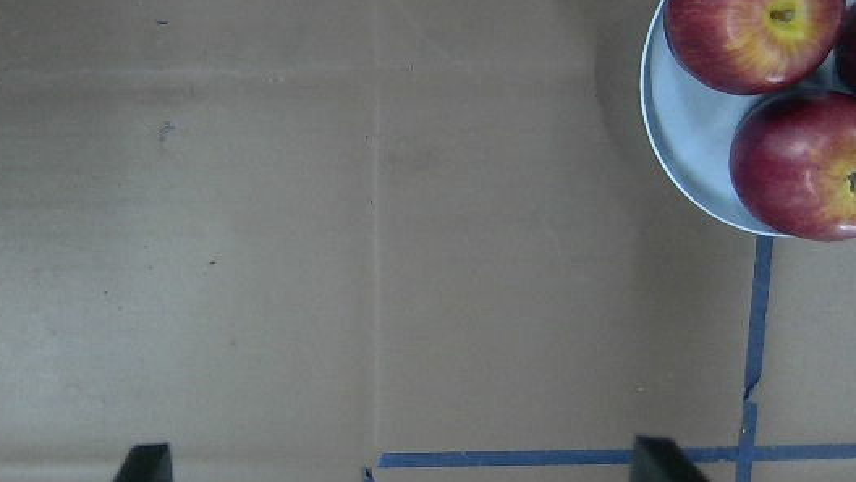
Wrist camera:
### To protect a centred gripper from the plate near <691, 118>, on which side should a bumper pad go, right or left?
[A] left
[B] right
B

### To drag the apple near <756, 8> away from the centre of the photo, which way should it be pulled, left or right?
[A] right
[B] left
A

